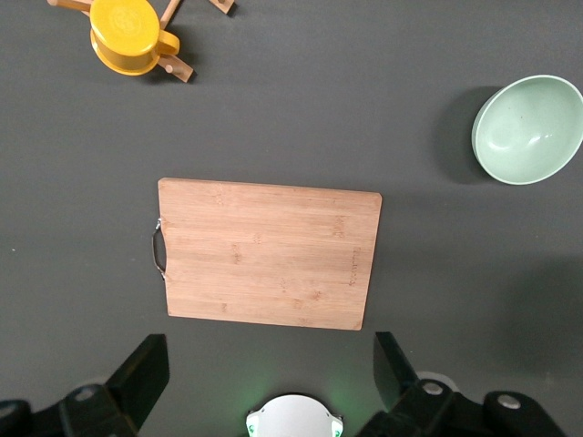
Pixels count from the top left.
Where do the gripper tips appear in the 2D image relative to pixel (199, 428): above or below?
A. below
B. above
B
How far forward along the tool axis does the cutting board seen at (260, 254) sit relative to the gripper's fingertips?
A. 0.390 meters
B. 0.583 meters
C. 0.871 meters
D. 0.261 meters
A
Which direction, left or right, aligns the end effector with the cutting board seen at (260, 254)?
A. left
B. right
A
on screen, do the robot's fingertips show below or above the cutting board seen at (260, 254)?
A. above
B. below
B
